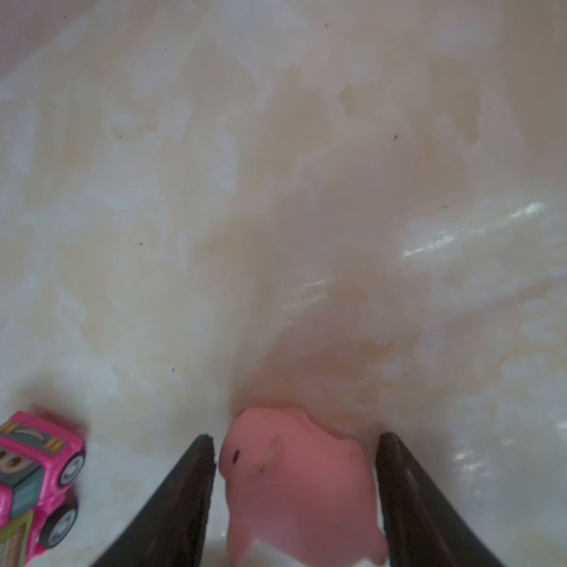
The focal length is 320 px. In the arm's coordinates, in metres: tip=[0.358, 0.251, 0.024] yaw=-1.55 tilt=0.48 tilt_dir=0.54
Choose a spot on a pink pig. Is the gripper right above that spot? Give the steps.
Pink pig: pixel (294, 480)
Spot straight below the gripper: (291, 450)
Offset right in the image ≈ 0.005 m
Offset up in the image ≈ 0.002 m
Image right, in the arm's axes = (cos(yaw), sin(yaw)) = (cos(-1.55), sin(-1.55)) = (0.021, -1.000)
Image up, in the arm's axes = (-sin(yaw), cos(yaw)) = (1.000, 0.021)
Move = offset right × image right + offset up × image up = 0.005 × (0.021, -1.000) + 0.002 × (1.000, 0.021) = (0.002, -0.005) m
Target = tip + move = (0.358, 0.251) + (0.002, -0.005) = (0.360, 0.246) m
Length of the move = √(0.002² + (-0.005)²) = 0.005 m
Lined up (within 0.02 m)? 0.005 < 0.02, so yes
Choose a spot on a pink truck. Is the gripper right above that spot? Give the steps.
Pink truck: pixel (8, 485)
Spot straight below the gripper: (291, 450)
Offset right in the image ≈ -0.087 m
Offset up in the image ≈ -0.013 m
Image right, in the arm's axes = (cos(yaw), sin(yaw)) = (cos(-1.55), sin(-1.55)) = (0.021, -1.000)
Image up, in the arm's axes = (-sin(yaw), cos(yaw)) = (1.000, 0.021)
Move = offset right × image right + offset up × image up = -0.087 × (0.021, -1.000) + (-0.013) × (1.000, 0.021) = (-0.015, 0.087) m
Target = tip + move = (0.358, 0.251) + (-0.015, 0.087) = (0.343, 0.338) m
Length of the move = √((-0.015)² + 0.087²) = 0.088 m
Lined up (within 0.02 m)? 0.088 ≥ 0.02, so no
